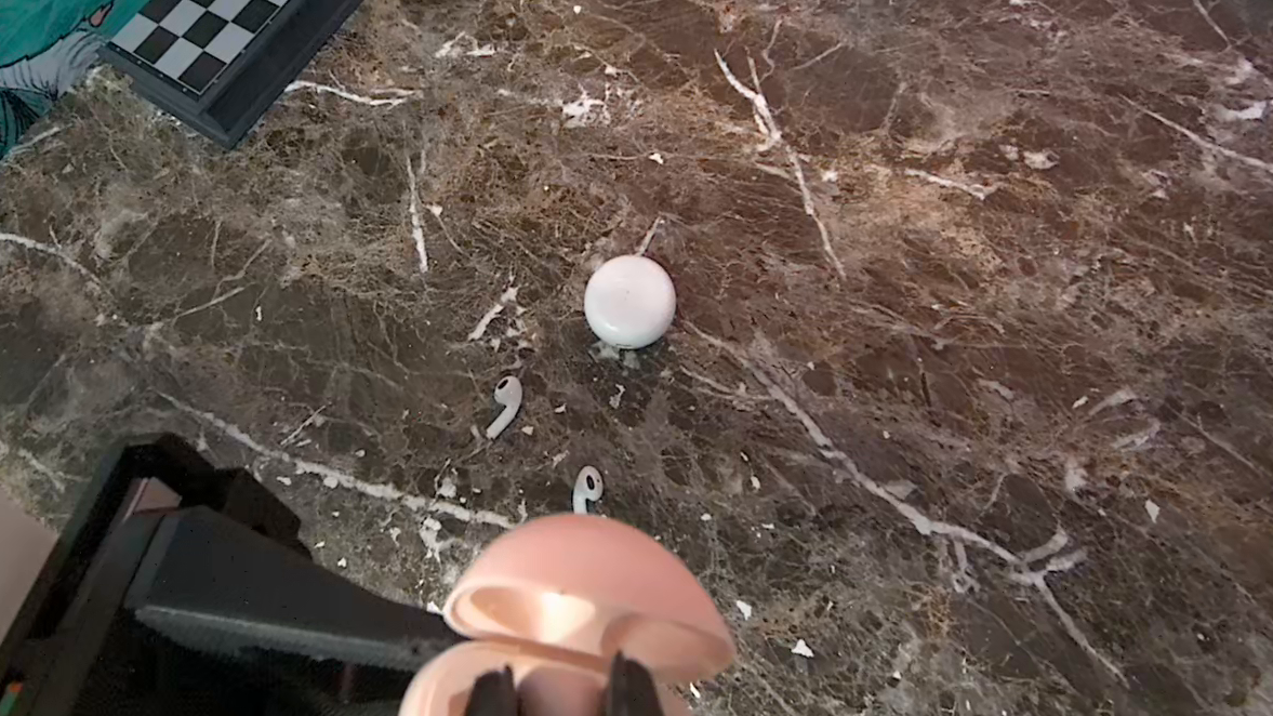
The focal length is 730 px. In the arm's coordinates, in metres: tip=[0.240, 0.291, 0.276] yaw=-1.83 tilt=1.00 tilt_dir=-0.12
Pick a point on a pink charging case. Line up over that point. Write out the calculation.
Pink charging case: pixel (577, 593)
Spot straight below the gripper: (542, 705)
Gap right in the image ≈ 0.002 m
Gap up in the image ≈ 0.014 m
Image right, in the arm's axes = (cos(yaw), sin(yaw)) = (cos(-1.83), sin(-1.83)) = (-0.256, -0.967)
Image up, in the arm's axes = (-sin(yaw), cos(yaw)) = (0.967, -0.256)
Move = gap right × image right + gap up × image up = 0.002 × (-0.256, -0.967) + 0.014 × (0.967, -0.256) = (0.013, -0.006) m
New position = tip + move = (0.240, 0.291) + (0.013, -0.006) = (0.253, 0.285) m
Length of the move = √(0.013² + (-0.006)²) = 0.014 m
Lined up before moving (within 0.02 m)? 0.014 < 0.02, so yes
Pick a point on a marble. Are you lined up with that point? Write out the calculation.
Marble: pixel (1103, 425)
Spot straight below the gripper: (542, 705)
Gap right in the image ≈ 0.211 m
Gap up in the image ≈ 0.113 m
Image right, in the arm's axes = (cos(yaw), sin(yaw)) = (cos(-1.83), sin(-1.83)) = (-0.256, -0.967)
Image up, in the arm's axes = (-sin(yaw), cos(yaw)) = (0.967, -0.256)
Move = gap right × image right + gap up × image up = 0.211 × (-0.256, -0.967) + 0.113 × (0.967, -0.256) = (0.055, -0.233) m
New position = tip + move = (0.240, 0.291) + (0.055, -0.233) = (0.295, 0.058) m
Length of the move = √(0.055² + (-0.233)²) = 0.239 m
Lined up (within 0.02 m)? 0.239 ≥ 0.02, so no
